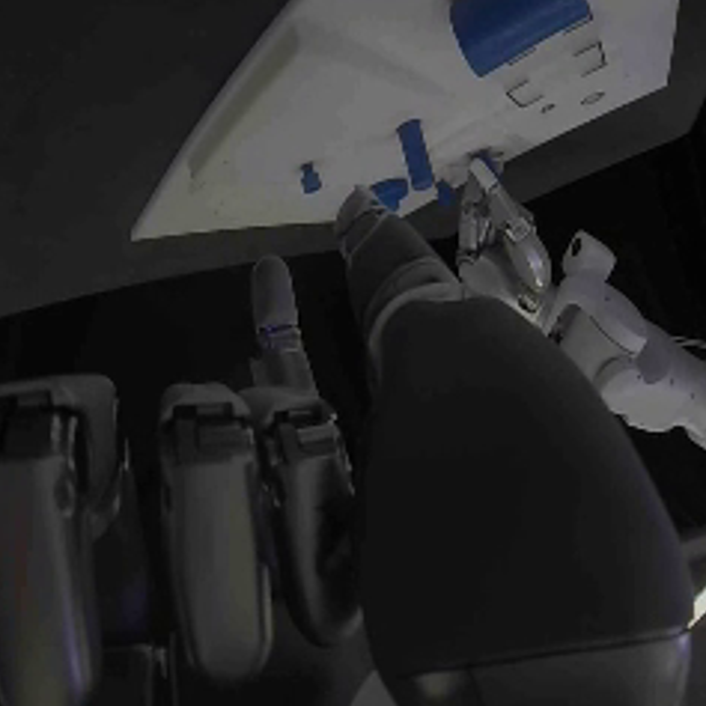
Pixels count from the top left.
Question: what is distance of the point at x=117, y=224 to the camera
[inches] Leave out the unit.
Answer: 10.6

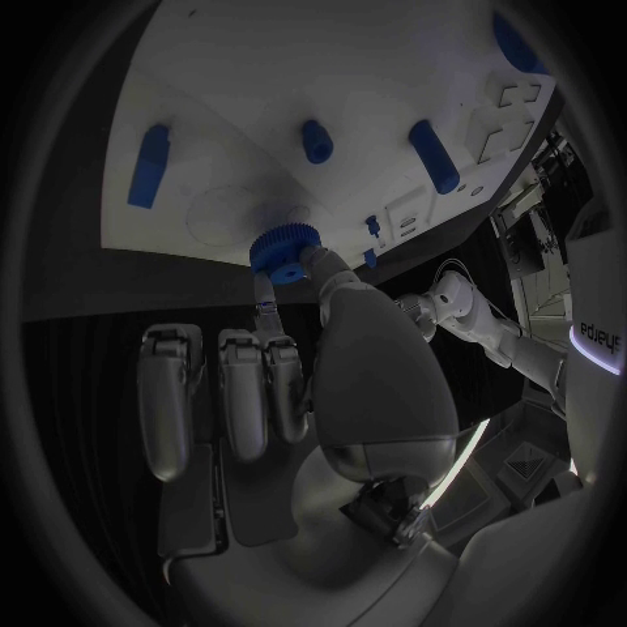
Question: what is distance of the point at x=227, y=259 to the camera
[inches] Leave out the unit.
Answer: 7.0

